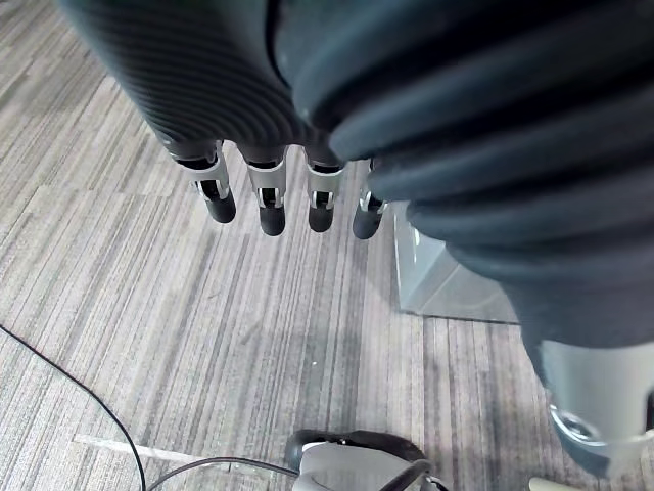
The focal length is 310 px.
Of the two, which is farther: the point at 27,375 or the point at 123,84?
the point at 27,375

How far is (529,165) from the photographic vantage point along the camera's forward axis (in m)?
0.047

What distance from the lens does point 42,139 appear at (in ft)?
2.511

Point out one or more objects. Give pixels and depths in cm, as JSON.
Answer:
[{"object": "grey striped floor", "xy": [153, 327], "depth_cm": 53.1}]

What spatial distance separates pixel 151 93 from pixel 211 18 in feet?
0.084

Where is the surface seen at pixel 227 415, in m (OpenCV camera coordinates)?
(-0.162, 0.241, 0.465)

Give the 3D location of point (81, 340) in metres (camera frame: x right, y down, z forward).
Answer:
(-0.435, 0.145, 0.530)

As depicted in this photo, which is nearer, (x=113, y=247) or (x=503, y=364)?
(x=503, y=364)

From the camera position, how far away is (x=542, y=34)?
37 mm

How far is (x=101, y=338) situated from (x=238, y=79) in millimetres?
627

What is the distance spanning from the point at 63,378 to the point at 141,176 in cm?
42.5

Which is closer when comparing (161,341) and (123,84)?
(123,84)

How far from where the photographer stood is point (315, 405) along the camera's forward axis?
0.465 meters

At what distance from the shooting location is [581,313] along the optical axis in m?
0.093

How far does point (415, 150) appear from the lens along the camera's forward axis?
0.058 m

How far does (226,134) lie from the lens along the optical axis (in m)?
0.081

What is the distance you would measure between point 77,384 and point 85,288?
17.0 cm

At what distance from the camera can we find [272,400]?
47.1cm
